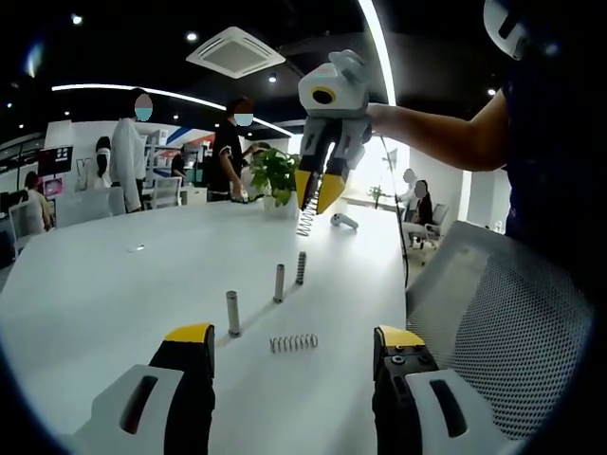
1. I want to know how far the loose spring located at (292, 342) is from the camera. In meters, please.
0.21 metres.
2. Estimate depth: point (209, 78). In meters, please.
I'd say 2.58 metres.
3. Estimate depth: point (329, 256). In meters, please.
About 0.51 metres.
4. Looking at this photo, what's the depth of point (349, 71)? In meters, please.
It's 0.16 metres away.
5. Work out how far point (213, 118) is from the camera's viewpoint. In meters, please.
The depth is 4.48 metres.
6. In three-dimensional space, how far apart are point (266, 323) and the loose spring located at (292, 342)? In meters, please.
They're about 0.05 metres apart.
